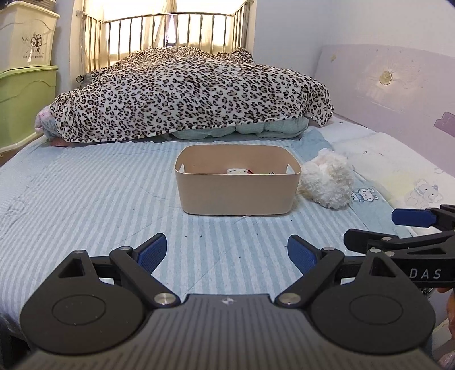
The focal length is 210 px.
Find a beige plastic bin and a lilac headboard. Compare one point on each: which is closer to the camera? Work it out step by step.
Beige plastic bin: at (237, 193), depth ≈ 46.0 cm
Lilac headboard: at (392, 91), depth ≈ 78.0 cm
Compare the depths: 46.0 < 78.0
Closer: beige plastic bin
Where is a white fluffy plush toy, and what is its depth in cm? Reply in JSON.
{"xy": [327, 182], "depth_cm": 51.9}
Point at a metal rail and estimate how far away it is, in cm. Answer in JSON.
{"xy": [171, 28], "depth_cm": 165.0}
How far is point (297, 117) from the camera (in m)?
0.93
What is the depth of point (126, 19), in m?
1.47
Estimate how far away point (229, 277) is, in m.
0.35
